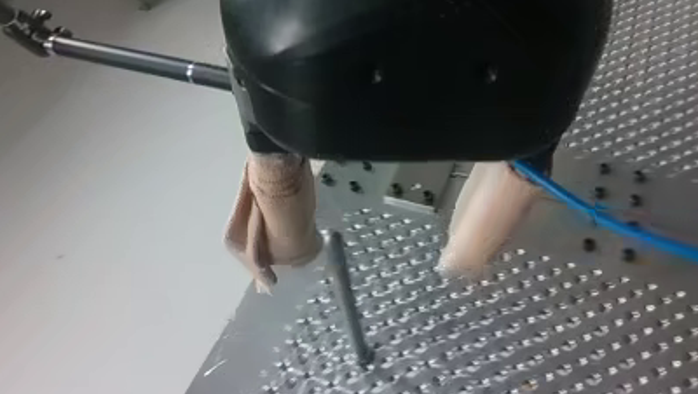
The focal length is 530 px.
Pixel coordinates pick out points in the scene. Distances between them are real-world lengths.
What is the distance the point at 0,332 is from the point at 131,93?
2.813ft

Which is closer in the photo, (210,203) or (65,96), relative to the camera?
(210,203)

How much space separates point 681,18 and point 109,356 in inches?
47.99

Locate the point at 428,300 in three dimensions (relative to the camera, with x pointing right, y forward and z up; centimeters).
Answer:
(6.4, 42.2, -8.3)

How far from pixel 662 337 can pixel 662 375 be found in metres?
0.029

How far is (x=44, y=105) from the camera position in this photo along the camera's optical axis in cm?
181.9

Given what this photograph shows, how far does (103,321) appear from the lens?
4.066ft

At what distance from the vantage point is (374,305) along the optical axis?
1.393ft

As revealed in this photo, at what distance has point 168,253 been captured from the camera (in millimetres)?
1347

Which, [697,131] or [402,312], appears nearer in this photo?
[402,312]

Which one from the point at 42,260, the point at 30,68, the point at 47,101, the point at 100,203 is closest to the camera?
the point at 42,260

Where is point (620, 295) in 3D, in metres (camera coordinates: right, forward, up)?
(0.209, 0.405, -0.076)

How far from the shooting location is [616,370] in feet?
1.209

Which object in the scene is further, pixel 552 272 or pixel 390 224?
pixel 390 224

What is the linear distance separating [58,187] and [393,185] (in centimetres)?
138.5

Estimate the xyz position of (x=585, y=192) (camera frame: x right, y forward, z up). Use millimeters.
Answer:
(212, 474, 4)

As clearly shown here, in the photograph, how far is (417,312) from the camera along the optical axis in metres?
0.418

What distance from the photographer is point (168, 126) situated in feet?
5.463

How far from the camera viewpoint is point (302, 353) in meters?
0.405

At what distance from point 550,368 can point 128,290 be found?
45.00 inches

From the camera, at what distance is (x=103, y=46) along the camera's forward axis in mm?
763

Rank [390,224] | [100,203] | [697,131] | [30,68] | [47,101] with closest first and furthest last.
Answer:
1. [390,224]
2. [697,131]
3. [100,203]
4. [47,101]
5. [30,68]

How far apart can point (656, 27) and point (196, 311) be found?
1.043 m
